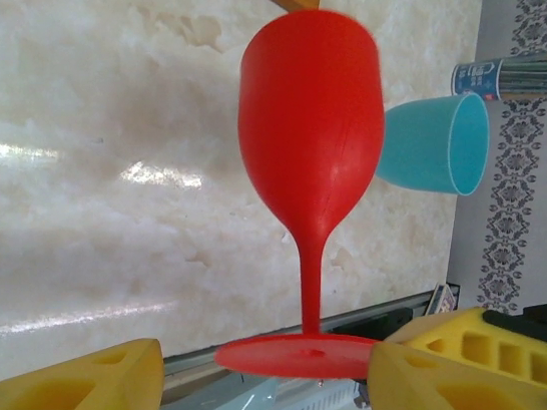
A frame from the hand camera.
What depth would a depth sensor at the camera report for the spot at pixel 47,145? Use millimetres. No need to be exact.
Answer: 253 mm
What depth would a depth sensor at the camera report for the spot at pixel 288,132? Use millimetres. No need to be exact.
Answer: 176 mm
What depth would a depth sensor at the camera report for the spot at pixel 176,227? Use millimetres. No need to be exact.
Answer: 328 mm
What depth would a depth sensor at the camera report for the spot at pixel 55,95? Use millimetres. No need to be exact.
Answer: 254 mm
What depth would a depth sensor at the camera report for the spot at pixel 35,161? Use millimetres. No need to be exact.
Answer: 249 mm
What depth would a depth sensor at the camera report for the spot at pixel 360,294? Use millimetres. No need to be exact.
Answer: 540 mm
